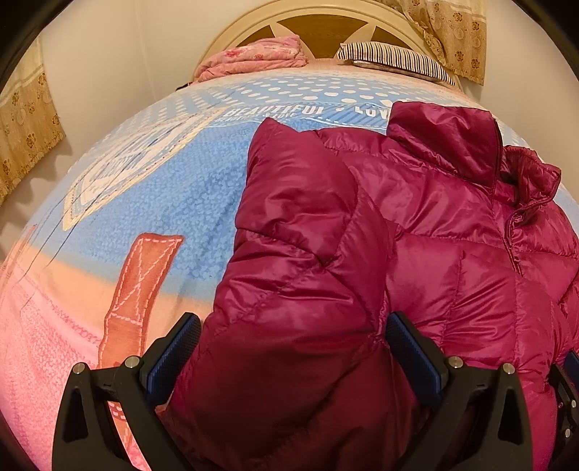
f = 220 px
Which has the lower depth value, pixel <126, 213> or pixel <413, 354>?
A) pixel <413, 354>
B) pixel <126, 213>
A) pixel <413, 354>
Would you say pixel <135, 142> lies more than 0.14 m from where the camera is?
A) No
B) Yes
B) Yes
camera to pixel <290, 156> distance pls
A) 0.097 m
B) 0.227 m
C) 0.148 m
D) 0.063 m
A) 0.097 m
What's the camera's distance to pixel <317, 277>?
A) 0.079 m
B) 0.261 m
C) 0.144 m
A) 0.079 m
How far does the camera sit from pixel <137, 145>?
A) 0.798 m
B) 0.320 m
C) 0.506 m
B) 0.320 m
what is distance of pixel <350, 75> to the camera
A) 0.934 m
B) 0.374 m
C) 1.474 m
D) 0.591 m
D) 0.591 m
